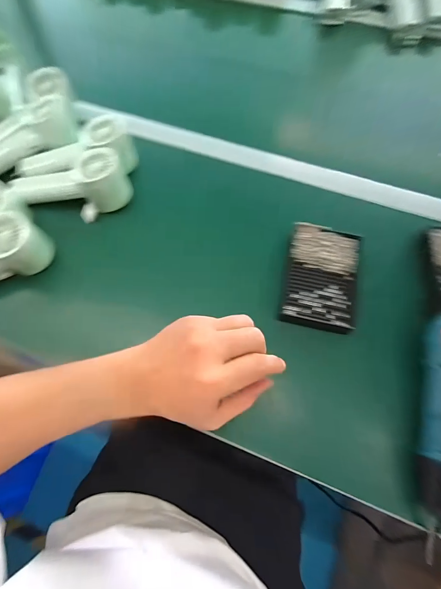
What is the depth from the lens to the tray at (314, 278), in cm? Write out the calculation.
Edges: (331, 229), (315, 328)
Physical size across the view ~ 13.1 cm
Size in the image = sqrt((331 - 315)**2 + (328 - 229)**2) = 100 px
Focal length ~ 290 px
Distance from the camera = focal length * physical size / size in the image = 290 * 13.1 / 100 = 38.0 cm
